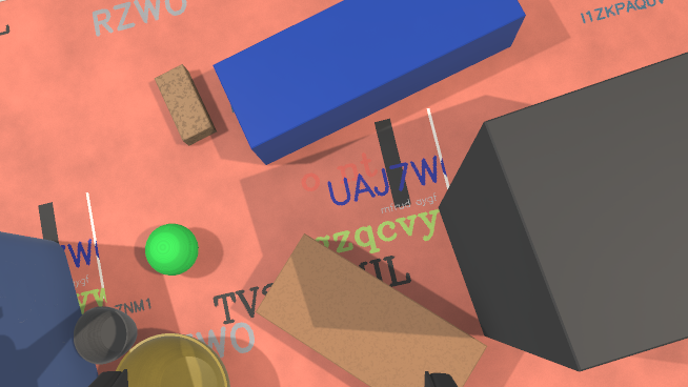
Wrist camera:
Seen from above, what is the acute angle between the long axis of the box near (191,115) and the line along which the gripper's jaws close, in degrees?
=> ~64°
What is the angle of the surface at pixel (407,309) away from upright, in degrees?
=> ~90°
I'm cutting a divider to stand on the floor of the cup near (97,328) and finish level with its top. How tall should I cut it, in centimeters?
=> ~3.3 cm
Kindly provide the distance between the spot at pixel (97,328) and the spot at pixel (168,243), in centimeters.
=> ~10.6 cm
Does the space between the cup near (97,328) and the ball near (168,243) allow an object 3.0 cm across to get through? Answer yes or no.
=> yes
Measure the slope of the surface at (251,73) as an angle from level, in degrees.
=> ~0°
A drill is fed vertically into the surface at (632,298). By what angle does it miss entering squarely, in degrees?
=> ~0°
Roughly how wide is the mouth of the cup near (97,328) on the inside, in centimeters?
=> ~4.3 cm
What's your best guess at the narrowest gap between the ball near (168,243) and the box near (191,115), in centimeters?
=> ~7.1 cm
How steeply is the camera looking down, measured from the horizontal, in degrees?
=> ~79°
